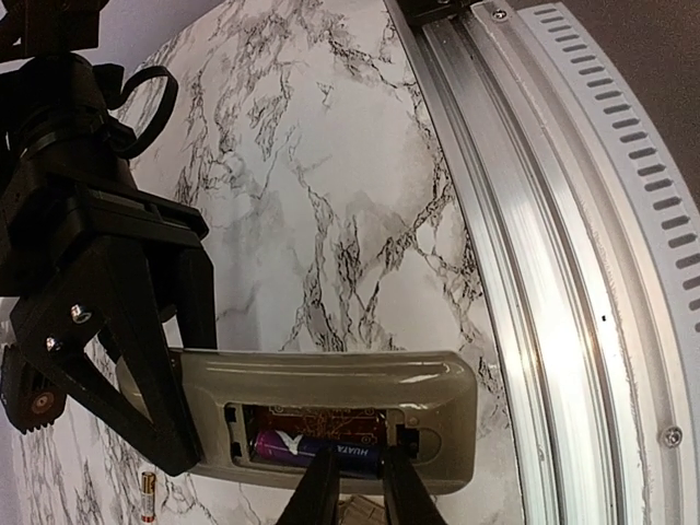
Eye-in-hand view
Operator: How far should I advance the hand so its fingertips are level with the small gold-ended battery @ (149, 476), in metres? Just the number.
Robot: 0.077
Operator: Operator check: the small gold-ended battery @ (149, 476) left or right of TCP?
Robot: left
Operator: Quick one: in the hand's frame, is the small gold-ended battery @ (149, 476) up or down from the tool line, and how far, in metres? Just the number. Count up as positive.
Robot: -0.152
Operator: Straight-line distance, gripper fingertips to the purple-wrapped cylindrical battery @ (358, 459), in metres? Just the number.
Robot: 0.006
